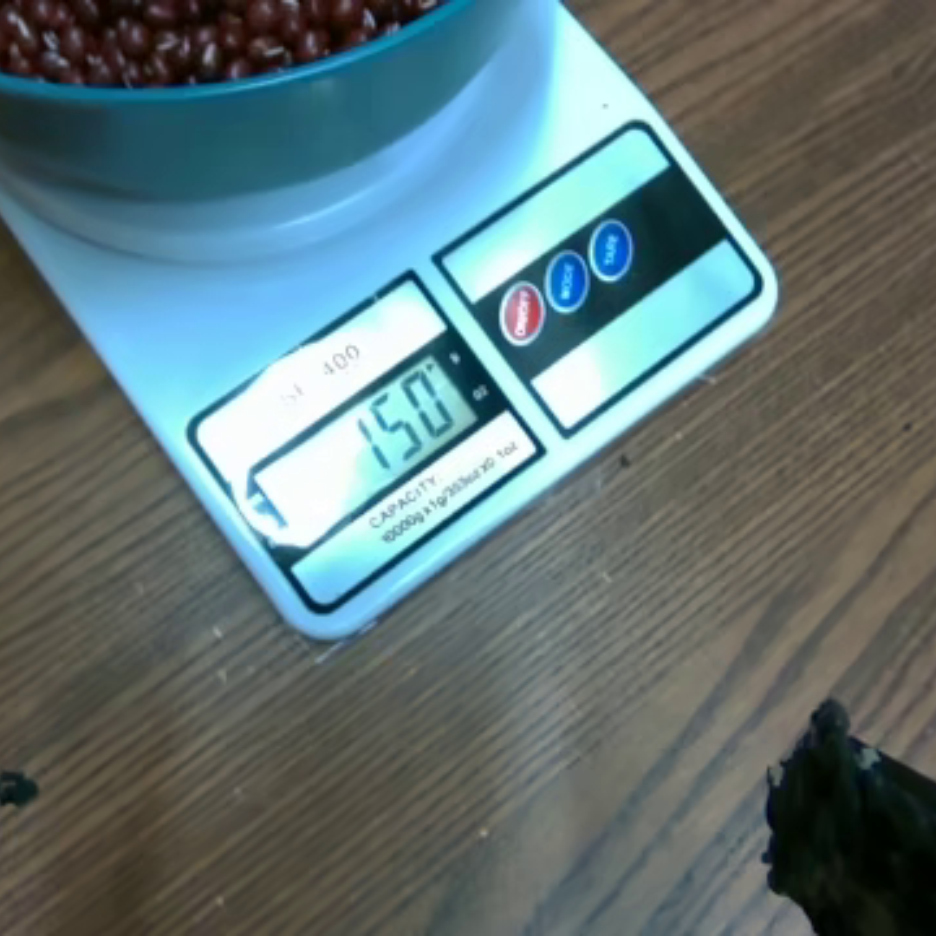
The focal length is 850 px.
How far in front of the tool tip does the display at <412, 414> sit along the gripper's axis, ignoring sideways offset? (Unit: cm)
Answer: Close to 11.8 cm.
Sideways adjustment for the display at <412, 414>? (Unit: cm)
Answer: 0.5 cm to the right, more or less.
How much farther forward along the gripper's axis is the scale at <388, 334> than the fingertips? (Unit: cm)
Answer: 12.9 cm ahead.
